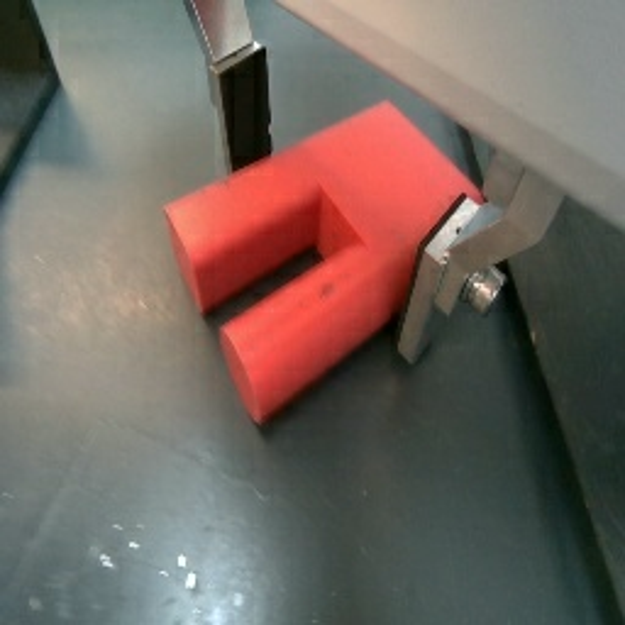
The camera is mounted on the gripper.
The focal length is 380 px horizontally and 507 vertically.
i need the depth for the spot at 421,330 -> ~12.5 centimetres
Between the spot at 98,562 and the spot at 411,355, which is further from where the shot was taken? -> the spot at 411,355
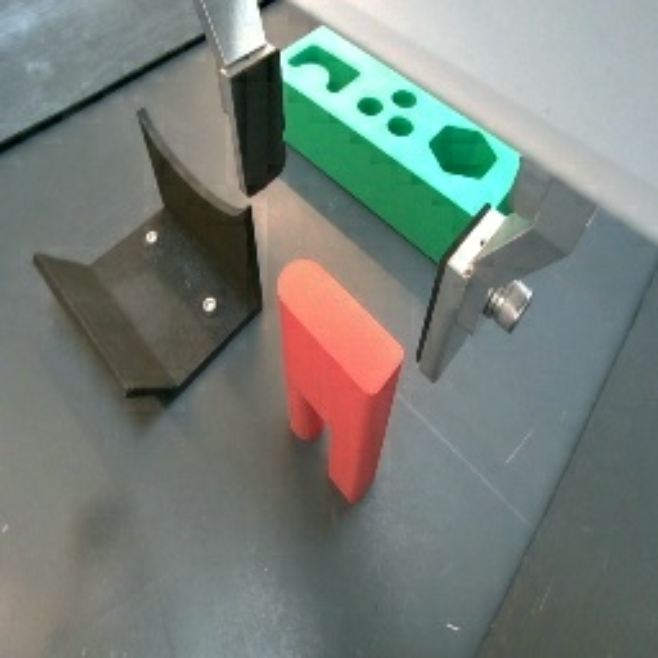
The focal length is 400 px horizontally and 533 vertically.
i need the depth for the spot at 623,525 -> ~19.9 centimetres
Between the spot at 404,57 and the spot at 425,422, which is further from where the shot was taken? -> the spot at 425,422
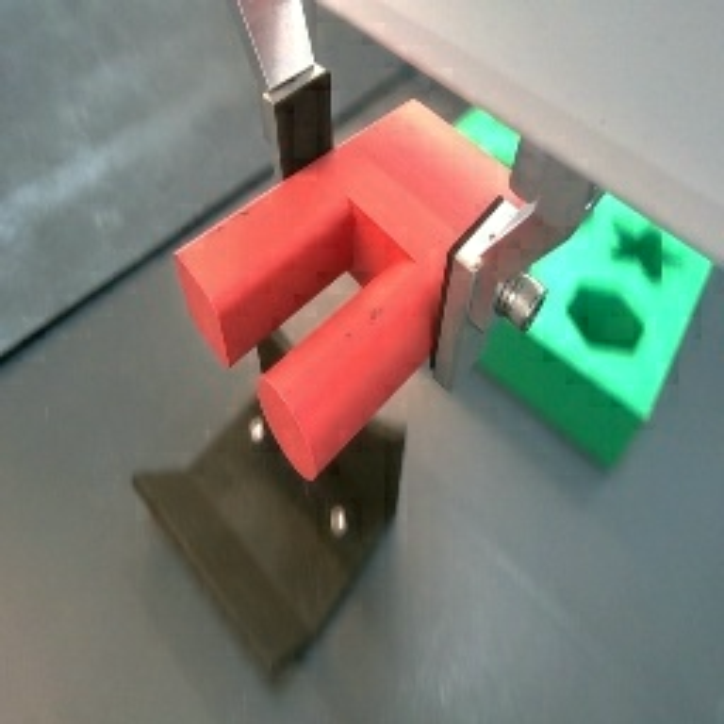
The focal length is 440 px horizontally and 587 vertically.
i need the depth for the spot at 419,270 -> ~13.2 centimetres
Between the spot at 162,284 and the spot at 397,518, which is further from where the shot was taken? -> the spot at 162,284
